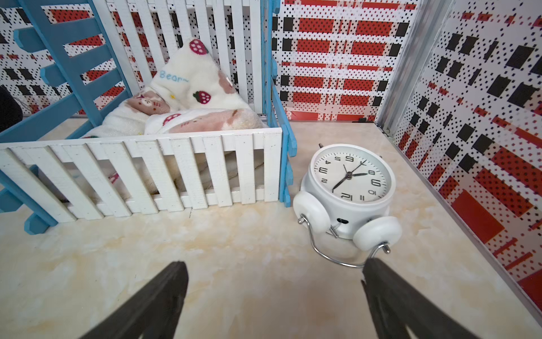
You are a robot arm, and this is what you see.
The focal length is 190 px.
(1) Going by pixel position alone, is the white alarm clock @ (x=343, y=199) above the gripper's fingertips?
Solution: yes
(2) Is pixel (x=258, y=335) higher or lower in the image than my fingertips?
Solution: lower
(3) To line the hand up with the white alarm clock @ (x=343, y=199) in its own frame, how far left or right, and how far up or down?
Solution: right 7.5 cm, down 3.2 cm
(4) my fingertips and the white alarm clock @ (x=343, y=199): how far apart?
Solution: 13.3 cm
